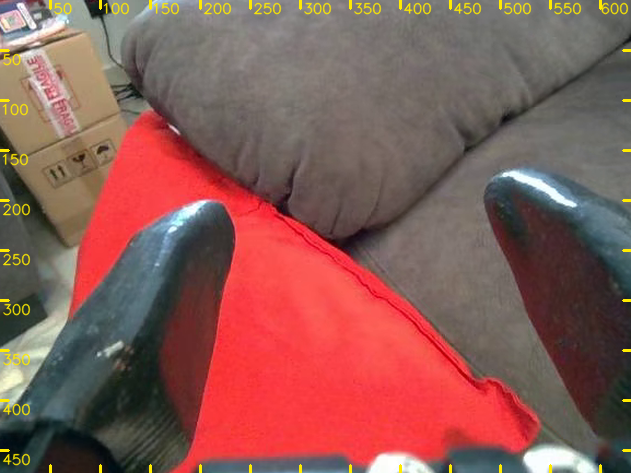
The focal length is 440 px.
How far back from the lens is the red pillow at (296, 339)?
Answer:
23.4 centimeters
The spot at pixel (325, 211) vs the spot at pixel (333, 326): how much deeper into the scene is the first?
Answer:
6.0 centimeters
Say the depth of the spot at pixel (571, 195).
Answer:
7.8 centimeters
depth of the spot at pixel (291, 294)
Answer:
24.9 centimeters
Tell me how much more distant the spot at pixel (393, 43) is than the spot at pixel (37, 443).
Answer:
25.3 centimeters
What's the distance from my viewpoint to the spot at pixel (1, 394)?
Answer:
78.2 centimeters
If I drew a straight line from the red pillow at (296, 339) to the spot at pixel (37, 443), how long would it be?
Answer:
18.5 centimeters
